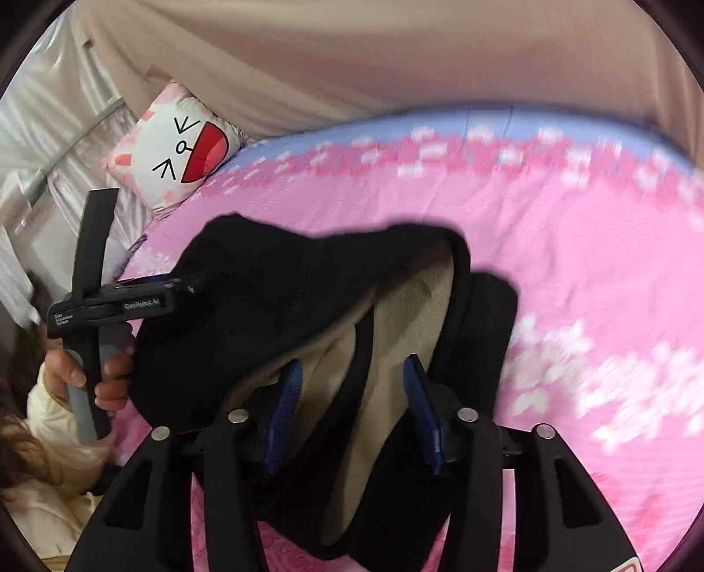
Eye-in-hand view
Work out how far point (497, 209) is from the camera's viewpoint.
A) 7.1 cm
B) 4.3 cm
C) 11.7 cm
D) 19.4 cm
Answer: D) 19.4 cm
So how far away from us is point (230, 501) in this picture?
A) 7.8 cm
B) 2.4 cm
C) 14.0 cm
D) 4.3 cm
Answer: D) 4.3 cm
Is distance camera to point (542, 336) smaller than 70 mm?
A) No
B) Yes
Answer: A) No
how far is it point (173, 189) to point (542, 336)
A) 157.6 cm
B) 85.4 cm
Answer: B) 85.4 cm
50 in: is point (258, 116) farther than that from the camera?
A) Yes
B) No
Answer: B) No
